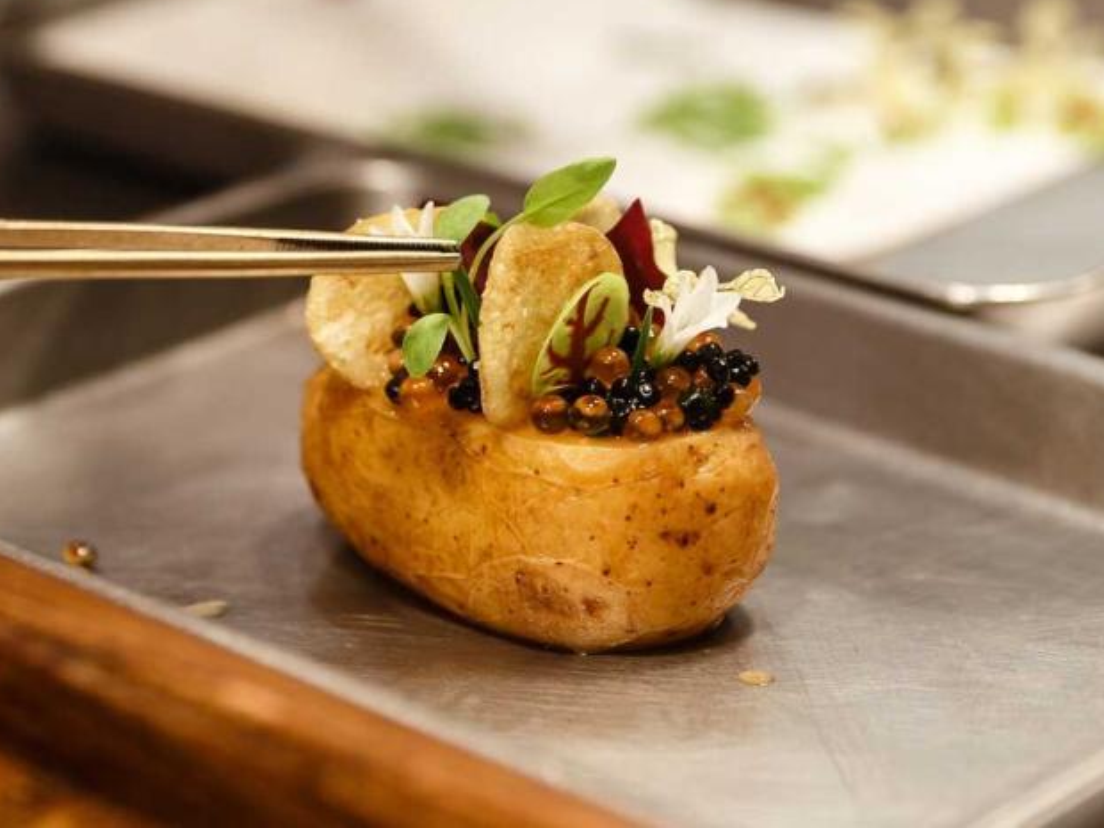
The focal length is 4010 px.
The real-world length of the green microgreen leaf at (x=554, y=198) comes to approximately 0.023 meters.
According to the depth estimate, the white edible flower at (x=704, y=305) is 0.541 meters from the camera.
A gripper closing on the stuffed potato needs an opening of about 0.059 meters.
